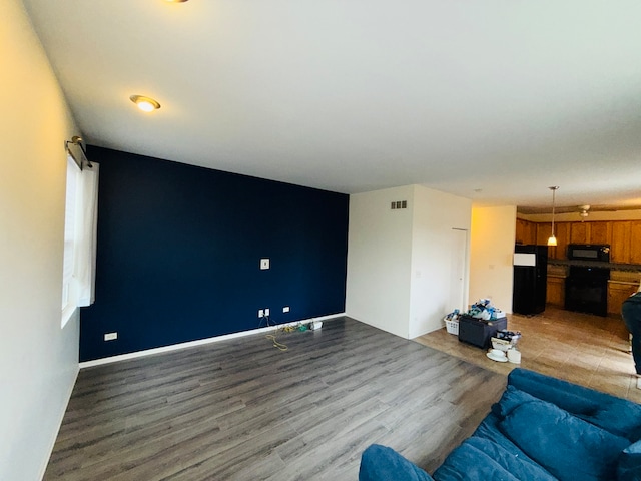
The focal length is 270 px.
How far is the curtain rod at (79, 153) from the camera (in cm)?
238.7
